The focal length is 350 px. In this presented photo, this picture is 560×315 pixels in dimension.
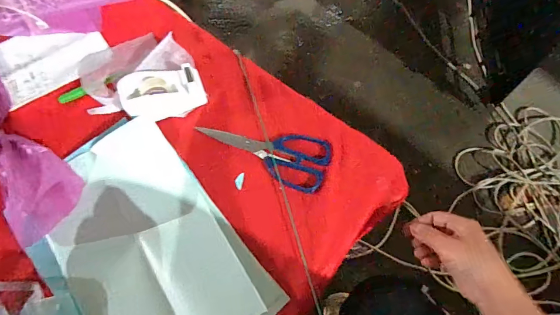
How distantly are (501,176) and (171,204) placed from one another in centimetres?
91.6

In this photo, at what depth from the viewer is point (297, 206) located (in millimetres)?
432

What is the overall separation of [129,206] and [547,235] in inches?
39.69

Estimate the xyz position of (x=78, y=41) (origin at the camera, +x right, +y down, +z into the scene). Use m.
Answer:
(-0.299, -0.172, 0.523)

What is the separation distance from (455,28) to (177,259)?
1.198m

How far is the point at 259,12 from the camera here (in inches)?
50.03

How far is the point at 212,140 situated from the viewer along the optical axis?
1.550ft

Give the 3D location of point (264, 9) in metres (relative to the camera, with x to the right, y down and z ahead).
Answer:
(-0.057, -0.542, 1.286)

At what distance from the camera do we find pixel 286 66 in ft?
4.298

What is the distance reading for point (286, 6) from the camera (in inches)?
50.28

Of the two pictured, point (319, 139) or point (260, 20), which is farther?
point (260, 20)

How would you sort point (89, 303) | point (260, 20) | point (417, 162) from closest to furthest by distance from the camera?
point (89, 303), point (417, 162), point (260, 20)

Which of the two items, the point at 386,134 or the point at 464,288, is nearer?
the point at 464,288

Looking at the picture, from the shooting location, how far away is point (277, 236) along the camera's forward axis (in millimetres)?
420

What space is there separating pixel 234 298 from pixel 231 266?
34mm

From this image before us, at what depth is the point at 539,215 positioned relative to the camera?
36.53 inches

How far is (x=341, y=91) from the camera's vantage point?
4.079 feet

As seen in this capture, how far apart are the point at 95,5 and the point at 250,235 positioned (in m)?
0.401

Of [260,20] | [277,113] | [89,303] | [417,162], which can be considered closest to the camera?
[89,303]

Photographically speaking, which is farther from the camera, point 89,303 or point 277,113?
point 277,113

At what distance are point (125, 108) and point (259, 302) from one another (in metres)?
0.286

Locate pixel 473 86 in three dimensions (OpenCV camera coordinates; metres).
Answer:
(0.620, -0.228, 1.131)

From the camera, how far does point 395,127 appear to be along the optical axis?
1.127 meters
